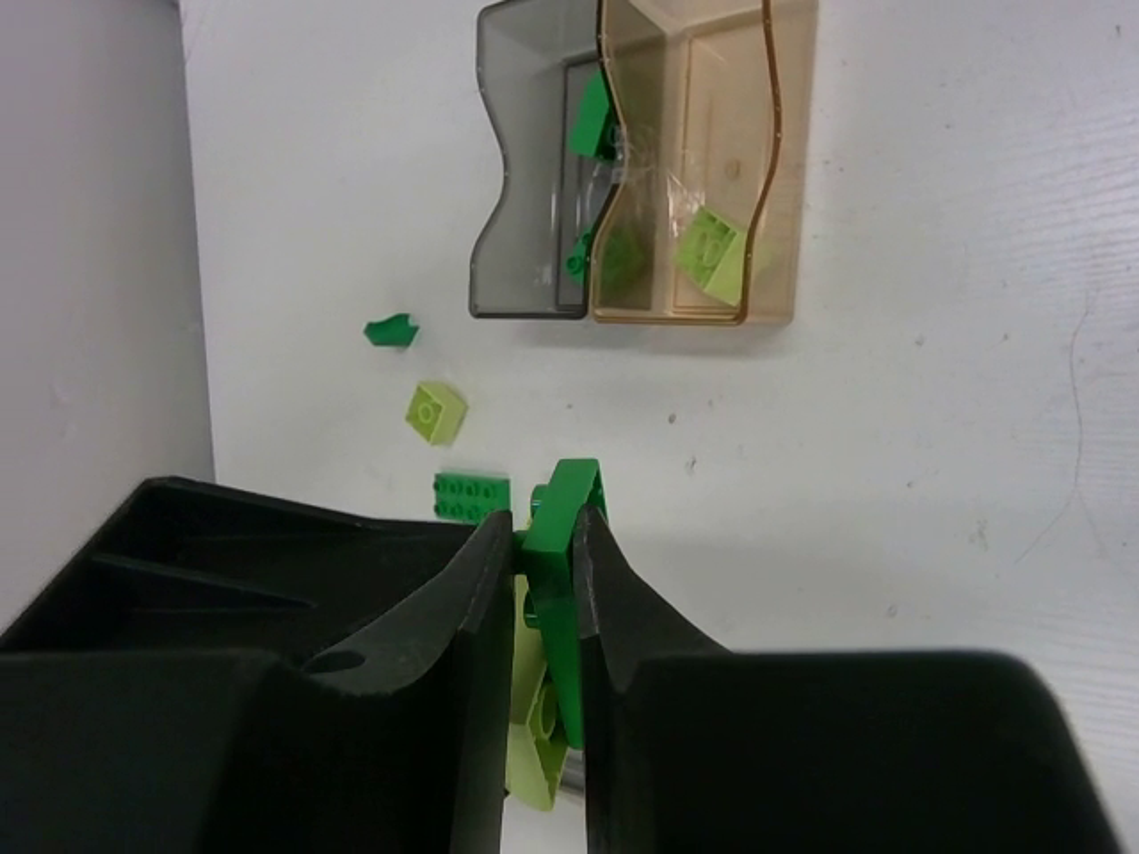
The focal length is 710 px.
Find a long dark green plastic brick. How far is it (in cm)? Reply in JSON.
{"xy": [468, 499], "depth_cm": 47.2}
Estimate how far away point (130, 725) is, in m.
0.032
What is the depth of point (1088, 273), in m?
0.268
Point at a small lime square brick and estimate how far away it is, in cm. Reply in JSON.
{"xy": [436, 410], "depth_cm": 47.1}
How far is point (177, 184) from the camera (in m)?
0.764
